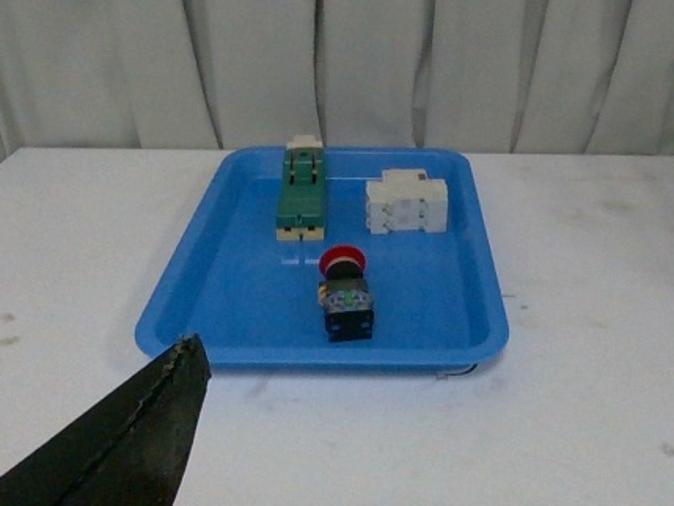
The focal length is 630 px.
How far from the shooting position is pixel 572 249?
0.569 metres

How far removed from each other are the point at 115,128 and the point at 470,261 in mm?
445

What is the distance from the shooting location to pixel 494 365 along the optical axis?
455 millimetres

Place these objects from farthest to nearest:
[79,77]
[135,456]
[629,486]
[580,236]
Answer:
[79,77], [580,236], [629,486], [135,456]

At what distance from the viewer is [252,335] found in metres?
0.492

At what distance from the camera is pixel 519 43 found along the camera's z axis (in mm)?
636

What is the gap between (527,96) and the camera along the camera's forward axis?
0.681 meters

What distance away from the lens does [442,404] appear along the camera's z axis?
42.8 centimetres

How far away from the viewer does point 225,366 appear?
17.87 inches

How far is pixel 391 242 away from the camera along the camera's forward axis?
58.7cm

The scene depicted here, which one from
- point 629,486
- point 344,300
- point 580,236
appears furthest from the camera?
point 580,236

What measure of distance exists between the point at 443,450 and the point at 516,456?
0.045 meters

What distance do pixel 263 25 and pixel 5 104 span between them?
0.314 meters

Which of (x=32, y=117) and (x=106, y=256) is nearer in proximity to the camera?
(x=106, y=256)

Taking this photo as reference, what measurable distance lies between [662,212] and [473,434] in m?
0.359

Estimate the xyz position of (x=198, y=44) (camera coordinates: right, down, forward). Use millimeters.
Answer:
(-147, -223, 672)

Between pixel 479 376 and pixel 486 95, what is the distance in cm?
35.1

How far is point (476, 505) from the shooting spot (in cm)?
36.6

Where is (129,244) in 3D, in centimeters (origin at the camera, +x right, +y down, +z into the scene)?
(-19.2, -0.9, 60.5)

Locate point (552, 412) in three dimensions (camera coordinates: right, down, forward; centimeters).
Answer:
(14.5, 10.7, 41.6)

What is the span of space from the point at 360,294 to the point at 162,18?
0.372 metres

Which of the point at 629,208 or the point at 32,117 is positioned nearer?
the point at 629,208

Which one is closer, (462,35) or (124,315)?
(124,315)
